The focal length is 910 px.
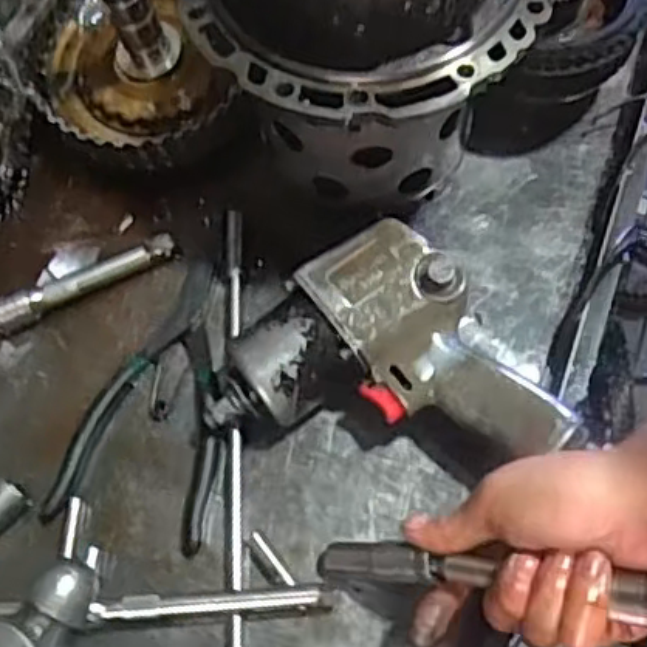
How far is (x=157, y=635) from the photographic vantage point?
51.3 centimetres

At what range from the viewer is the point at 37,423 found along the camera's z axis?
0.574m

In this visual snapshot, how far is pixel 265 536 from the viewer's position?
0.530 m

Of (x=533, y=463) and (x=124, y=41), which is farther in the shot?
(x=124, y=41)

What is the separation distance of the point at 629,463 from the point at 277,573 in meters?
0.212

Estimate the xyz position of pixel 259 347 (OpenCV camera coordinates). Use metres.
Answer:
(-0.037, 0.014, 0.524)

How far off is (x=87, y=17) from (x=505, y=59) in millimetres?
329

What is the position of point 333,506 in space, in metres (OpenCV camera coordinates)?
(0.006, 0.108, 0.541)

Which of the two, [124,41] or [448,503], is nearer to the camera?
[448,503]

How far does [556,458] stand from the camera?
433 mm

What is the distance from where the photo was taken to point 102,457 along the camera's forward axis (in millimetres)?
562

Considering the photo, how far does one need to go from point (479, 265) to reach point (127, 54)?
283 mm

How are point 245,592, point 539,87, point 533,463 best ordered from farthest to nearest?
1. point 539,87
2. point 245,592
3. point 533,463

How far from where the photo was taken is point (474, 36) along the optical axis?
47.5 centimetres

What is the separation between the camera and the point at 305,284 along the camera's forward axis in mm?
528

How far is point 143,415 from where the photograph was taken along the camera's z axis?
57.3 centimetres

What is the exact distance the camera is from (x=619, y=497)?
1.317 feet

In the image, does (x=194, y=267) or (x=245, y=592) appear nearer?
(x=245, y=592)

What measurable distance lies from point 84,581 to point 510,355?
0.283 meters

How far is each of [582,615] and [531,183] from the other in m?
0.307

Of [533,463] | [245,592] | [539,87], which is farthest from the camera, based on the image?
[539,87]

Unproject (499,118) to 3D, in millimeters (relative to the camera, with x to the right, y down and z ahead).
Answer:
(125, -146, 642)

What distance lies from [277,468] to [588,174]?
0.948 ft
